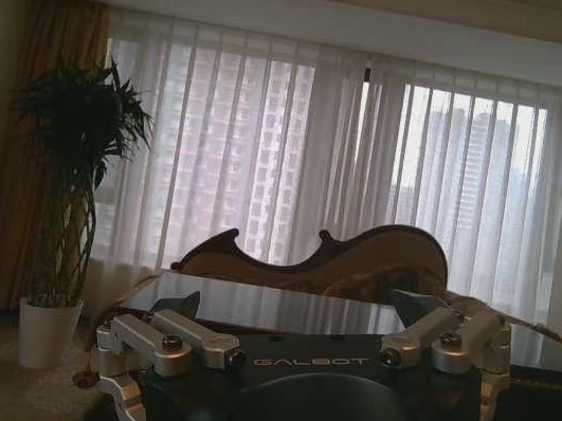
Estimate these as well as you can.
closer to camera: the surface at (33, 287) or the surface at (156, 41)?
Options: the surface at (156, 41) | the surface at (33, 287)
-> the surface at (33, 287)
Work out how far the potted plant seen at (67, 186) is from the camera's viewpoint.
Options: 4.45 m | 2.36 m
-> 2.36 m
Given 7 m, is the surface at (439, 58) nearer the camera than that?
Options: No | Yes
-> Yes
